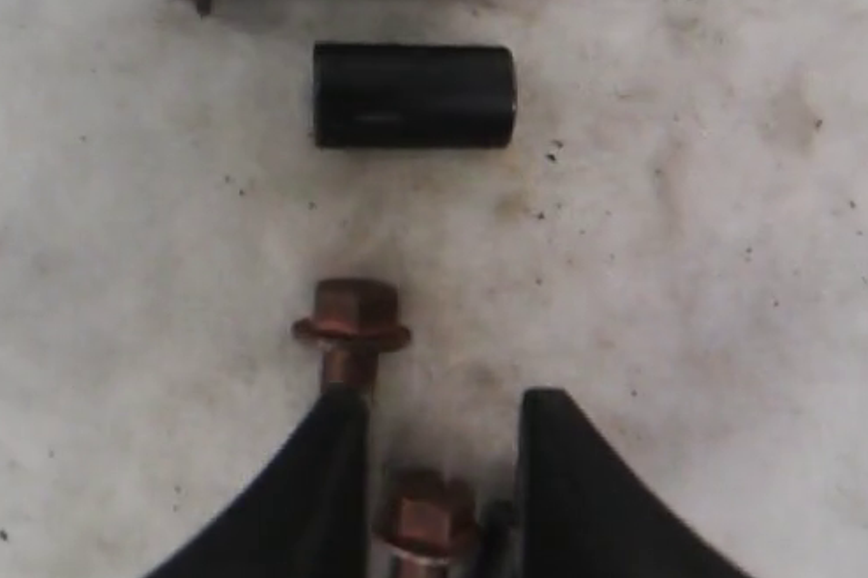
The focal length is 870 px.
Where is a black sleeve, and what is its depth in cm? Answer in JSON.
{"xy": [414, 92], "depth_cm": 14.3}
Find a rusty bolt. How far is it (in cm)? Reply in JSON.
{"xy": [425, 520], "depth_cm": 14.6}
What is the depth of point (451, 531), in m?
0.146
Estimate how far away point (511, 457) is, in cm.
16.1
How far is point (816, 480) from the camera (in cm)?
16.7
